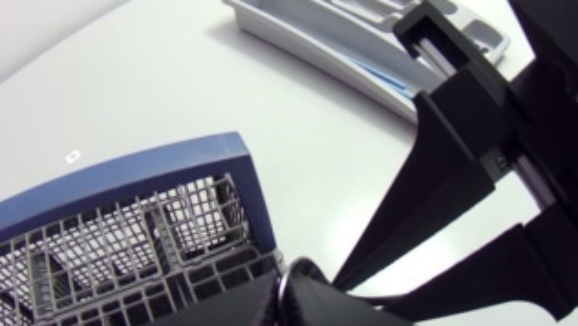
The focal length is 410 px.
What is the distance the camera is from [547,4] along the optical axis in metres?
0.068

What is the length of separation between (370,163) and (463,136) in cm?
32.1

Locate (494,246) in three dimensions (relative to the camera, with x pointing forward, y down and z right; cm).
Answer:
(10.8, 2.4, 6.0)

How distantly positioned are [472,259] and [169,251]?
182 millimetres

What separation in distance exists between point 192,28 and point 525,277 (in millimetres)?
610

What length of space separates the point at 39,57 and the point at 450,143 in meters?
0.678

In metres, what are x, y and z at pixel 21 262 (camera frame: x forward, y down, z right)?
(0.230, 0.065, -0.180)

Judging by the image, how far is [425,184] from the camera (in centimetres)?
12.7

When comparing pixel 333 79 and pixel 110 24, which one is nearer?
pixel 333 79

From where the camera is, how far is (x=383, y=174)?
1.414ft

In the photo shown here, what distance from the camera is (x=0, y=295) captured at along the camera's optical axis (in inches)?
8.76

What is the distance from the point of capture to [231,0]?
56.0 cm

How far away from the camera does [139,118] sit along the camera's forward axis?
0.486m

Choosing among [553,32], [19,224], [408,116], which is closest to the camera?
[553,32]

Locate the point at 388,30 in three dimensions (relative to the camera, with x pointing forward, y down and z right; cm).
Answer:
(57.6, -19.5, 14.6)

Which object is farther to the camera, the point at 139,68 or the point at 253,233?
the point at 139,68

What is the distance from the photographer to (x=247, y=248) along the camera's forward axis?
23.9cm

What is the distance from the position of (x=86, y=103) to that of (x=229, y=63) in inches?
8.00

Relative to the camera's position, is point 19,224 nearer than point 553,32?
No

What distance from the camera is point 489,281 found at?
0.108 metres

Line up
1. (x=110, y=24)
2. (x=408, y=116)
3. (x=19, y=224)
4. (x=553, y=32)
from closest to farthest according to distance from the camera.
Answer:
(x=553, y=32) → (x=19, y=224) → (x=408, y=116) → (x=110, y=24)

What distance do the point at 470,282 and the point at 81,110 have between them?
519 mm

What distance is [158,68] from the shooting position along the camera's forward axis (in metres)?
0.550
